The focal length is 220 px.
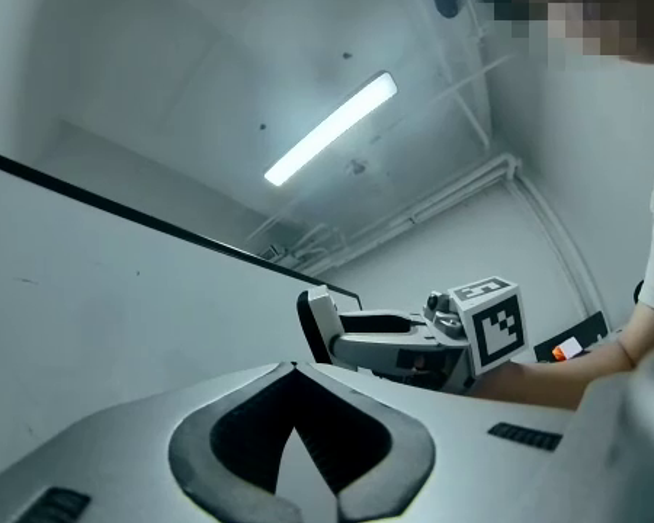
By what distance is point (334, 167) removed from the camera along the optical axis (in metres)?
2.703

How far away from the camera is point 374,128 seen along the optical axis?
2.301 metres

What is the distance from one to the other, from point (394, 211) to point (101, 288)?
9.802 ft

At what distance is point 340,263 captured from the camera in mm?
3185

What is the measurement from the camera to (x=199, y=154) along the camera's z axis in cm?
205.4

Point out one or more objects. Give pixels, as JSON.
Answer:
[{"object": "whiteboard", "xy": [44, 288]}]

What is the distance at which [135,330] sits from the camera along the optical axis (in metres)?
0.200

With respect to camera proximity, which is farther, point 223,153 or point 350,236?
point 350,236

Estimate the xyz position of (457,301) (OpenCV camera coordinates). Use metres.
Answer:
(0.132, 0.040, 0.210)

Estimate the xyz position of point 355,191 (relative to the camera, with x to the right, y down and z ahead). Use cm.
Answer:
(41.6, -99.5, 304.4)

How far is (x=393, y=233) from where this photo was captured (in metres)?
2.842

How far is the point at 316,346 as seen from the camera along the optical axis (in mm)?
218

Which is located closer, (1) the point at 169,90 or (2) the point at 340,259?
(1) the point at 169,90

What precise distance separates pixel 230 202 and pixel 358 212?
6.240ft

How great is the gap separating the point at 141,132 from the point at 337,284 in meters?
3.210

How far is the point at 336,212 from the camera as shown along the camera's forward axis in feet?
10.914

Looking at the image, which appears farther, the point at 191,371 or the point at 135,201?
the point at 135,201

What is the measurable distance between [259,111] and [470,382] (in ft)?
8.125
